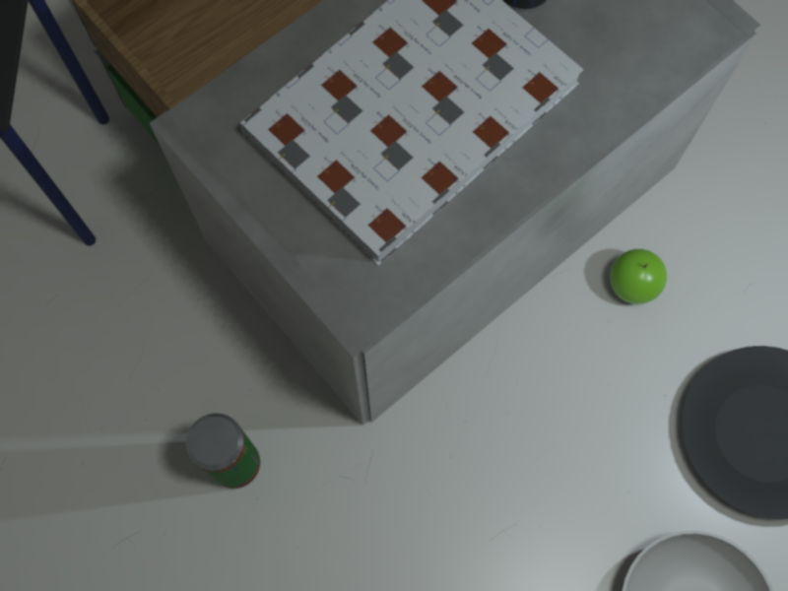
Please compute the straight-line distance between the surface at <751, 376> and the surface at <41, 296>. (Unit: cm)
approximately 77.7 cm
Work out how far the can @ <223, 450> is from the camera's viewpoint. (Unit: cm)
approximately 90.9 cm
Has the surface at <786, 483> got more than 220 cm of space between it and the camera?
nope
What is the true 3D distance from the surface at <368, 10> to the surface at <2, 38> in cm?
approximately 32.0 cm
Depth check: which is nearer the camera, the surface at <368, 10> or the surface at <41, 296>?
the surface at <368, 10>
